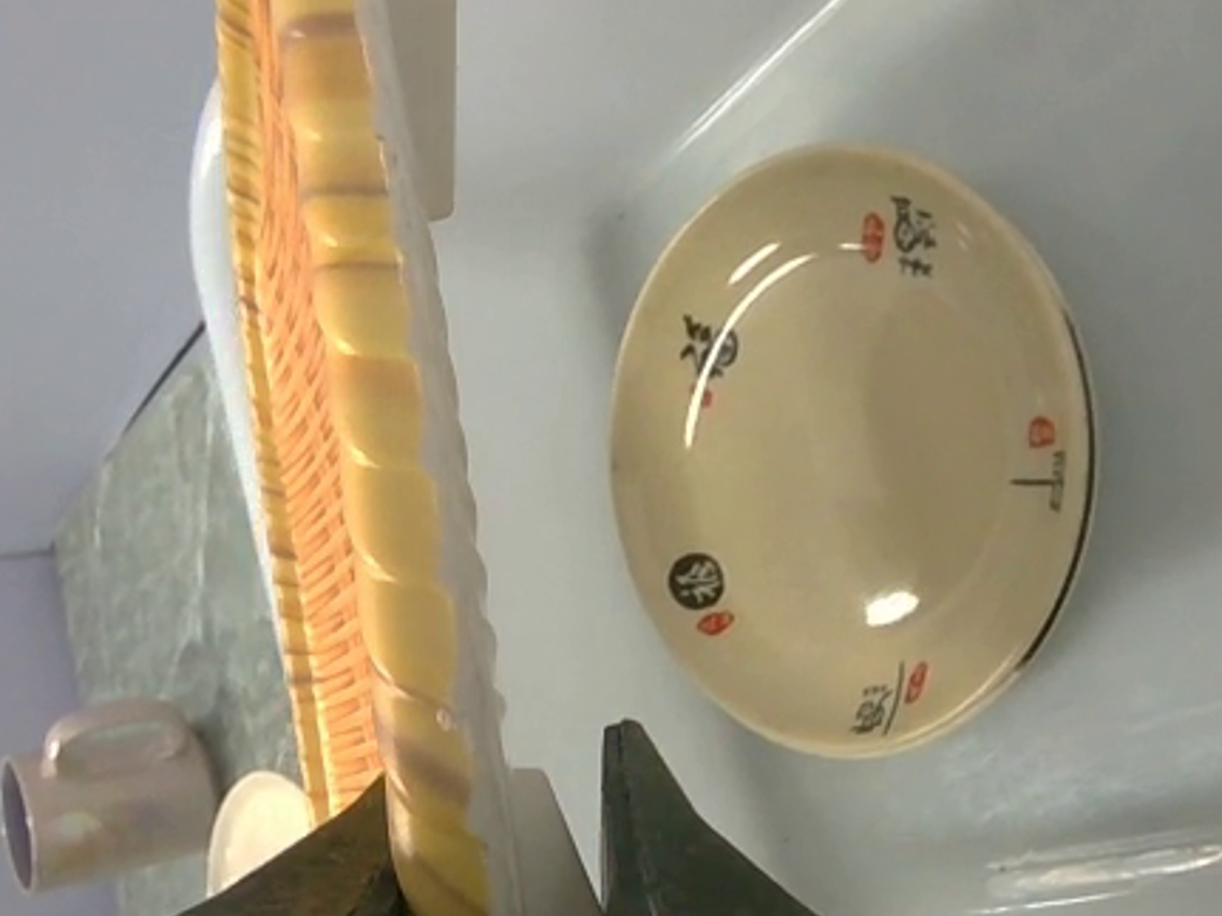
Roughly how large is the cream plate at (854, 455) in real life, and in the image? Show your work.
Real span ≈ 15.0 cm
Opposite edges: (851, 148), (851, 758)
Apparent span = 758 - 148 = 610 px
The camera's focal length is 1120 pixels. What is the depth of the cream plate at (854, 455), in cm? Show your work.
Distance from the camera = focal length × real span / apparent span = 1120 × 15.0 / 610 = 27.5 cm
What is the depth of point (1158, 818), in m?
0.250
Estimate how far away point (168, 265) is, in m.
0.603
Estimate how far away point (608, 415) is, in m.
0.368
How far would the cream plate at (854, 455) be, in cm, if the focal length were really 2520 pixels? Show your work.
Distance from the camera = focal length × real span / apparent span = 2520 × 15.0 / 610 = 62.0 cm
